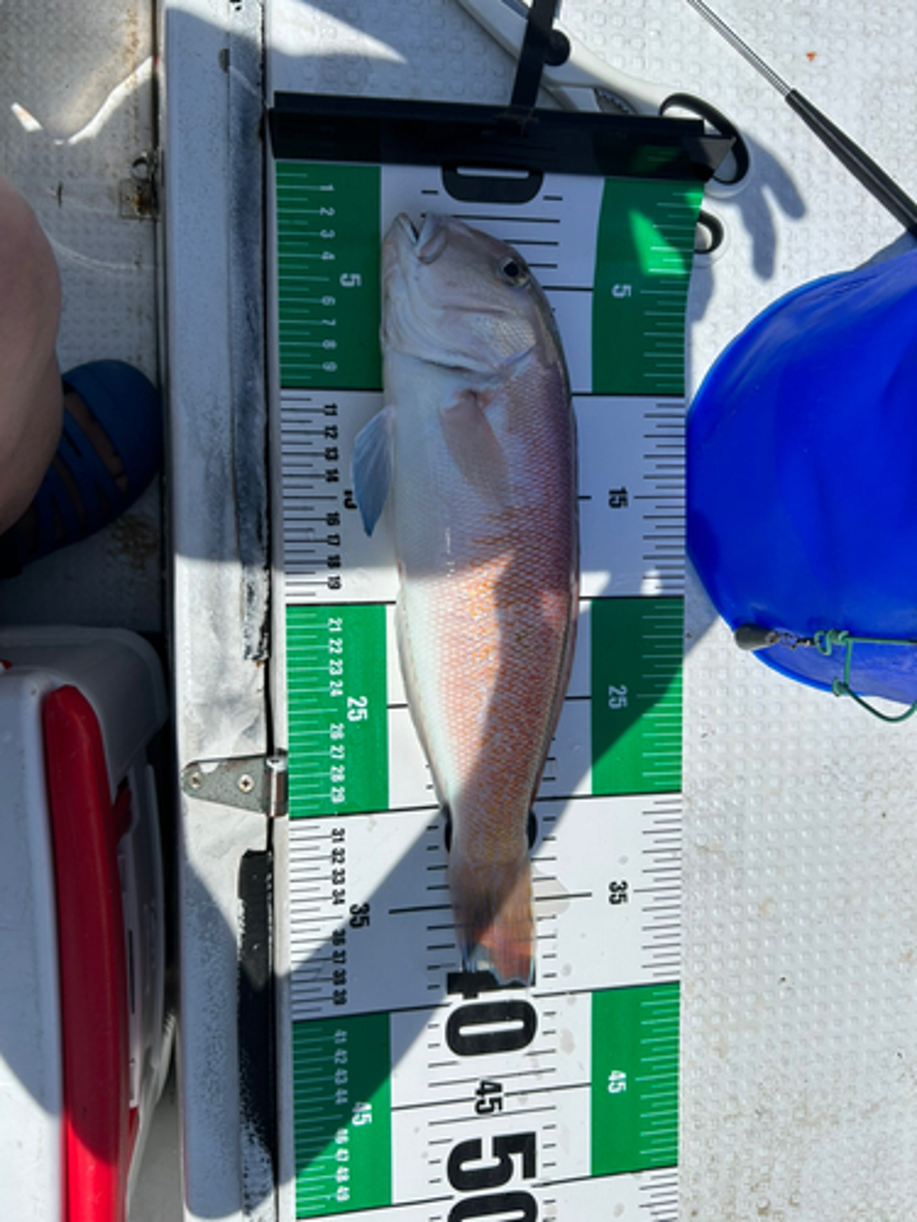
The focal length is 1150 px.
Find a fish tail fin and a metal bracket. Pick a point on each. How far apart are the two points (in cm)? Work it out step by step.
Fish tail fin: at (495, 920), depth: about 55.0 cm
Metal bracket: at (240, 783), depth: about 56.0 cm
Difference in the image plane: about 14.0 cm
Depth difference = 56.0 - 55.0 = 1.0 cm
Total distance = sqrt(difference in the image plane^2 + depth difference^2) = sqrt(14.0^2 + 1.0^2) = 14.0 cm
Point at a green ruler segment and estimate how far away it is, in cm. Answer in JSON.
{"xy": [328, 274], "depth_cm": 54.4}
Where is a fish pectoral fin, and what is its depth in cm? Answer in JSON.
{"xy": [372, 468], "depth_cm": 52.7}
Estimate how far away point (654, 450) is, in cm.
59.1
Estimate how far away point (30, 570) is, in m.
0.659
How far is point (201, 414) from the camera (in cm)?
55.4
